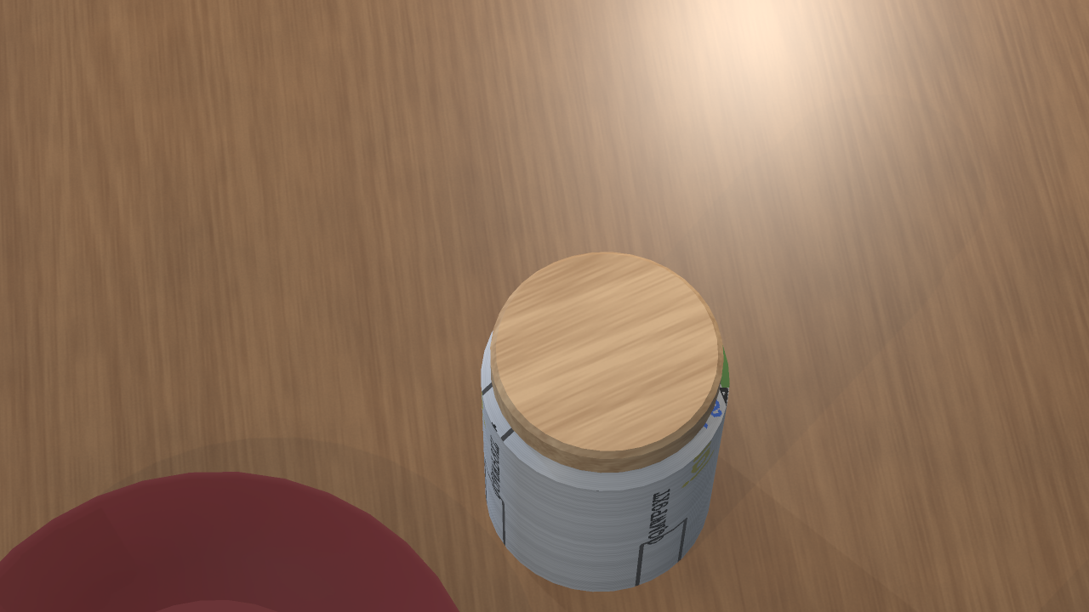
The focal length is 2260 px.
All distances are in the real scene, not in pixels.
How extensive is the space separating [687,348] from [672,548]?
0.10 meters

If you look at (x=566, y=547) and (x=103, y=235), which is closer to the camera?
(x=566, y=547)

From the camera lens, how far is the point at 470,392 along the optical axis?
35.09 inches

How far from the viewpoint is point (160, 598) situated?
84.3 centimetres

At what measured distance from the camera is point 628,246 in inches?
36.36

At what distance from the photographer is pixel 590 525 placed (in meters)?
0.79

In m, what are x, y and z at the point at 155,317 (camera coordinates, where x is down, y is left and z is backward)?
(0.005, 0.156, -0.906)

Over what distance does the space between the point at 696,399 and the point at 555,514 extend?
0.232ft

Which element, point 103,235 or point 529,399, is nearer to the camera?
point 529,399

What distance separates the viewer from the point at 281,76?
963 mm

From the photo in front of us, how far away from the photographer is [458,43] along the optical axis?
0.97 meters

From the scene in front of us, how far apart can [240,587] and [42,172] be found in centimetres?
20.9

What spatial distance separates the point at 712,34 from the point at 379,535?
27.8 centimetres

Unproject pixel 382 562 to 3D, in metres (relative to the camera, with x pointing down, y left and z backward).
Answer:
(0.095, 0.060, -0.836)

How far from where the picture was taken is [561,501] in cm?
77.9

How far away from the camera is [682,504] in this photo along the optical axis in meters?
0.80

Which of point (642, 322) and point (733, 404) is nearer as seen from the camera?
point (642, 322)
